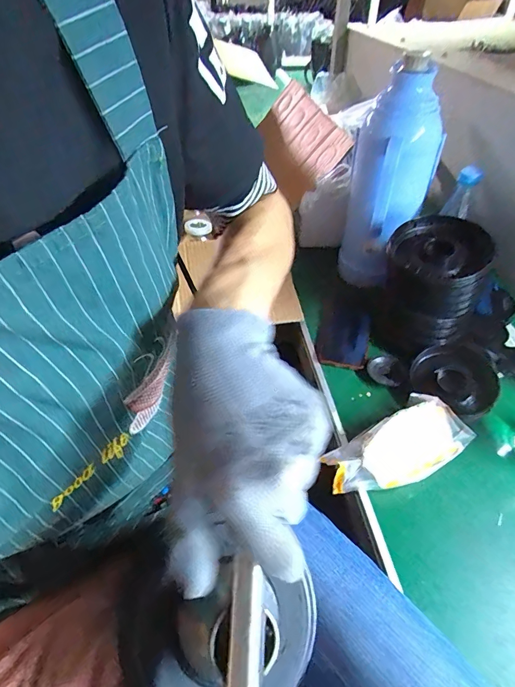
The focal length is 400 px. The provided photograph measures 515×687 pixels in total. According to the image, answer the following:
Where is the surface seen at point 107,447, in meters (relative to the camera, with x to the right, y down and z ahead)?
(-0.112, 0.077, 0.295)

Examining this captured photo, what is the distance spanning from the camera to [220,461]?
0.658 ft

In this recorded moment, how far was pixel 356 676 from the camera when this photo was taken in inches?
11.65

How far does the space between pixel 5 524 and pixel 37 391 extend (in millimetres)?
102

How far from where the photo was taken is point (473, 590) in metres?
0.431

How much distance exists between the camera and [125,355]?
0.249m

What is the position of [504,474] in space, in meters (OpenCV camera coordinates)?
(0.331, 0.175, 0.531)

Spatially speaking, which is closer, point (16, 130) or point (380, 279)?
point (16, 130)

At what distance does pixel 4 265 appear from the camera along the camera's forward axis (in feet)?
0.562

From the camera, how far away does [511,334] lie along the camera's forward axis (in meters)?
0.688

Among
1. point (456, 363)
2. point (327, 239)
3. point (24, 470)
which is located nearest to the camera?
point (24, 470)

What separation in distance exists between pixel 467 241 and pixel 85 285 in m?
0.546

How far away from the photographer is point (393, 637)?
11.99 inches

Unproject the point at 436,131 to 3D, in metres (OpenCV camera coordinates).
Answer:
(0.268, -0.319, 0.595)

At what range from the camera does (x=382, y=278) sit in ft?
2.385

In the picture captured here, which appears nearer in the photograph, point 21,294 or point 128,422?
point 21,294

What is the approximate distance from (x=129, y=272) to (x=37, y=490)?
0.152 metres

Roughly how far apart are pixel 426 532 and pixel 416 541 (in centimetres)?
1.9

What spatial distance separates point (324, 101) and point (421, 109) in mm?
746

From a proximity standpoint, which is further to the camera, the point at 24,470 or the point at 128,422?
the point at 128,422

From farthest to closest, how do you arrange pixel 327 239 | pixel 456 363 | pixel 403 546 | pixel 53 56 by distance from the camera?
1. pixel 327 239
2. pixel 456 363
3. pixel 403 546
4. pixel 53 56

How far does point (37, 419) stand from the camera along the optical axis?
8.68 inches

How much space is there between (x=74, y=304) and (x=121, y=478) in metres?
0.173
